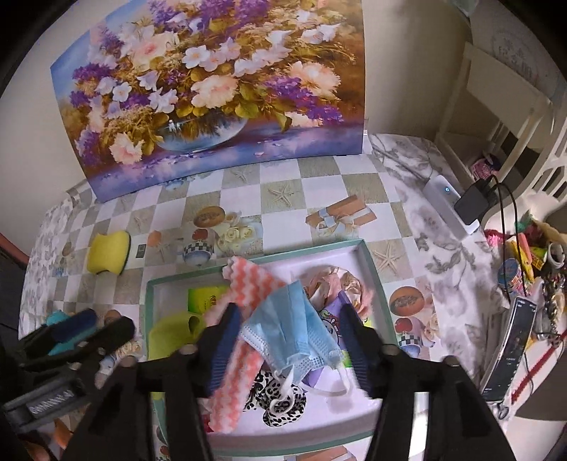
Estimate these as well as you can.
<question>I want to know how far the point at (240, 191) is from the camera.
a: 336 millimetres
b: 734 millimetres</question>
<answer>a</answer>
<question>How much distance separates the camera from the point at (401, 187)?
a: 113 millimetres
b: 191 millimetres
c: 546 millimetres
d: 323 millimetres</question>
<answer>d</answer>
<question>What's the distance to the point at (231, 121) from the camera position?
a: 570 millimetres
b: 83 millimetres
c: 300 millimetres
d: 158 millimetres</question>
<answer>c</answer>
